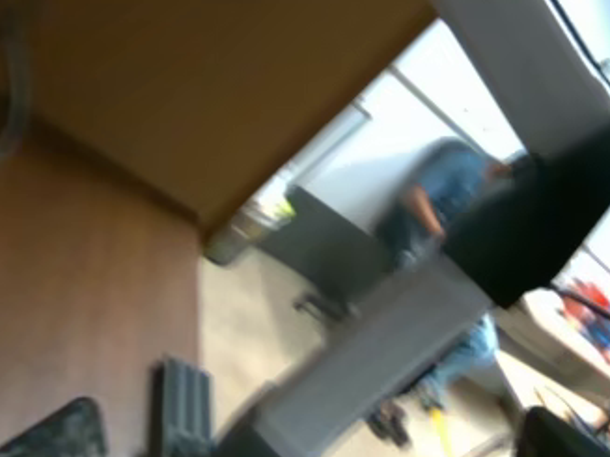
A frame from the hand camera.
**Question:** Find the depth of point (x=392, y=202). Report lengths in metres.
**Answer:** About 3.06 meters.

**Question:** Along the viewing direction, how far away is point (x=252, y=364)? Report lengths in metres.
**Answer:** Close to 2.40 meters.

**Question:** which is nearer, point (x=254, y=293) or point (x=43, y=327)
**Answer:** Point (x=43, y=327), I think.

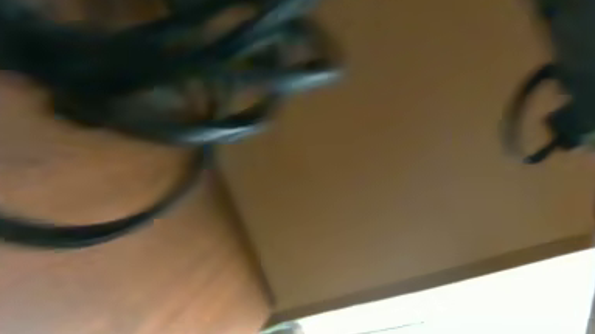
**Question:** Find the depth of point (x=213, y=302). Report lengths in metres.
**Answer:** About 0.80 meters.

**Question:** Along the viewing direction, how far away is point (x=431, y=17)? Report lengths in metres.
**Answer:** Close to 0.84 meters.

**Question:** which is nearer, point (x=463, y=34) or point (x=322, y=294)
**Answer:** Point (x=463, y=34), I think.

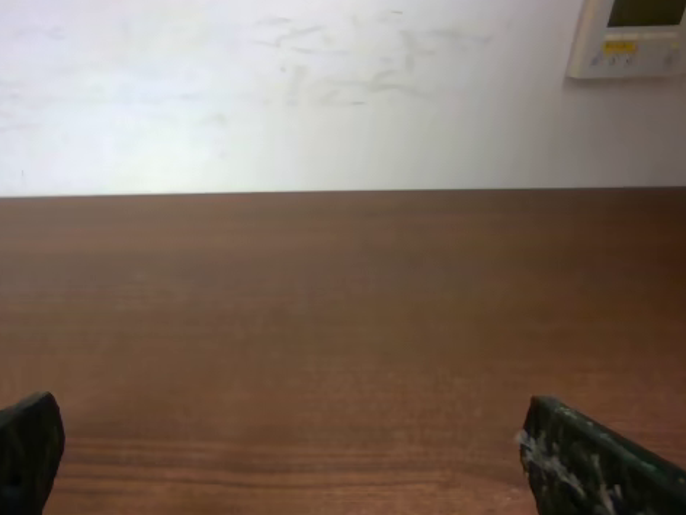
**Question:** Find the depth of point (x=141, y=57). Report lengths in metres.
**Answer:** About 0.52 meters.

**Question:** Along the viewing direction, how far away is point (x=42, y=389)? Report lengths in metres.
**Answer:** Close to 0.31 meters.

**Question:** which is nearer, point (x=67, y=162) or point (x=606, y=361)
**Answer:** Point (x=606, y=361), I think.

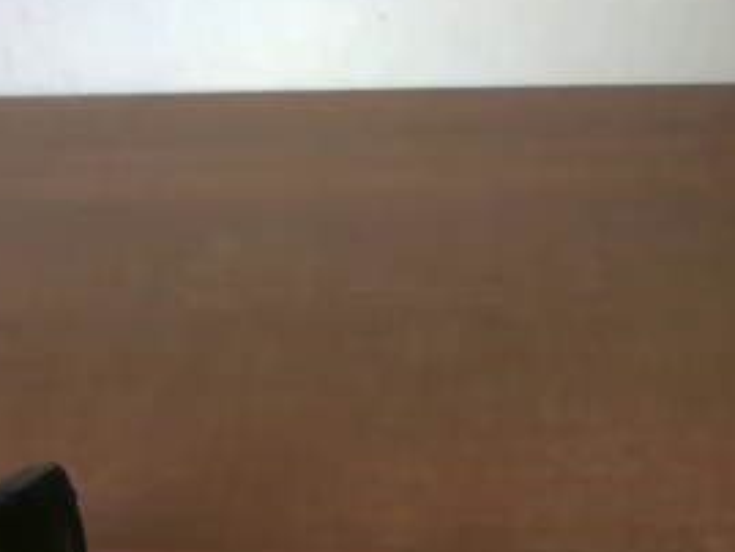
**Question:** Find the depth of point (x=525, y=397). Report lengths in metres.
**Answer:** About 0.35 meters.

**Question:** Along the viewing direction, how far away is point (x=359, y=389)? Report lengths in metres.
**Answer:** Close to 0.37 meters.

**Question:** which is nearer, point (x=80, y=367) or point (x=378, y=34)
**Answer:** Point (x=80, y=367), I think.

